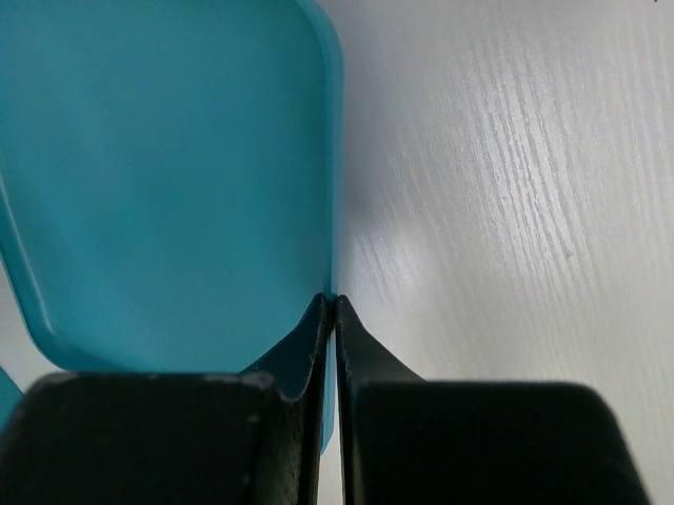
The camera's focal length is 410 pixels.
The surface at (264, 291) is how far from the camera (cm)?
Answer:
about 19.9 cm
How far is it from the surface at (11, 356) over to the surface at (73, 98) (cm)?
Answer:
about 18.7 cm
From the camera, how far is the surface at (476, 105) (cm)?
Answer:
about 15.7 cm
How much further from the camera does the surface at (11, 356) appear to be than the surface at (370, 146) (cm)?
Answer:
about 9.3 cm
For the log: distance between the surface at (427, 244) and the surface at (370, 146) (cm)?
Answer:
about 5.0 cm
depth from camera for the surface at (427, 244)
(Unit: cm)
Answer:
about 18.5 cm
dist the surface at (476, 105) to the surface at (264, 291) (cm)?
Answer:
about 12.3 cm
